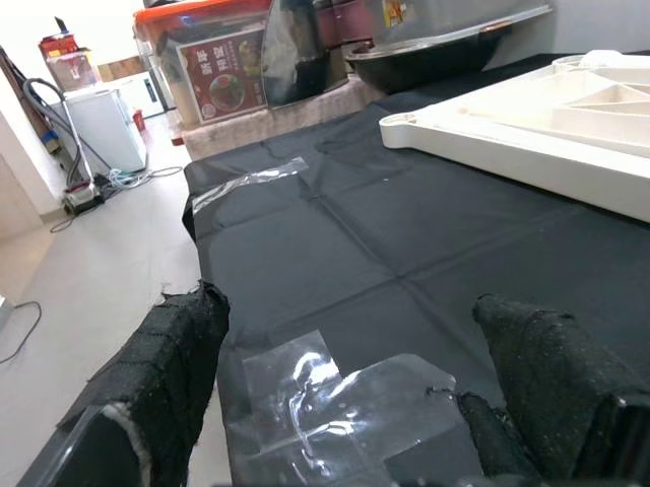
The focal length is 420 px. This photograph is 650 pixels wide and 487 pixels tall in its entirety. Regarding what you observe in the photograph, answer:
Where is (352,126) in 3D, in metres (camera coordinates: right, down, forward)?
(0.040, -0.206, 0.729)

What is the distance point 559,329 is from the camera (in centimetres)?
7.6

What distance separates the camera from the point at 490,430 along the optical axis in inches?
3.66

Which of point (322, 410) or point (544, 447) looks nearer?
point (544, 447)

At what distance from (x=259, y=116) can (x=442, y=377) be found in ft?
3.200

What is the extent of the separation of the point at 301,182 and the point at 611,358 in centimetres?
50.2

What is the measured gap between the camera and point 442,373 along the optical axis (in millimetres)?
238

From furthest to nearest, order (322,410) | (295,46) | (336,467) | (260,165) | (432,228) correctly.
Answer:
(295,46), (260,165), (432,228), (322,410), (336,467)

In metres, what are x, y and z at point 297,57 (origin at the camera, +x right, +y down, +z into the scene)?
(-0.087, -0.490, 1.088)

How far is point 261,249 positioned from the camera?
41.7 cm

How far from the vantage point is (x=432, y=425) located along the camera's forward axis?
21.1 cm

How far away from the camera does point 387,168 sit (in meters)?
0.533

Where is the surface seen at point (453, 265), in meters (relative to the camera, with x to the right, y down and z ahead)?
(0.097, 0.017, 0.327)

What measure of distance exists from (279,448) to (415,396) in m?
0.078

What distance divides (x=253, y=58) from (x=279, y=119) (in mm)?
163

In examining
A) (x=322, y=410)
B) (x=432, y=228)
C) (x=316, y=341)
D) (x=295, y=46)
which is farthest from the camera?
(x=295, y=46)

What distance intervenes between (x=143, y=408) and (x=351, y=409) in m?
0.185

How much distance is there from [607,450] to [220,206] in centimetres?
51.8

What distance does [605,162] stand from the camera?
34.1 cm

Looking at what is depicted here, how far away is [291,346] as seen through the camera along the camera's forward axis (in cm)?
28.5

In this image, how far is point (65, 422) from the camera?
0.059 meters

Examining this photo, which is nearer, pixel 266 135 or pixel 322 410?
pixel 322 410

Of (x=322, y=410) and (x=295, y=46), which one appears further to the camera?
(x=295, y=46)
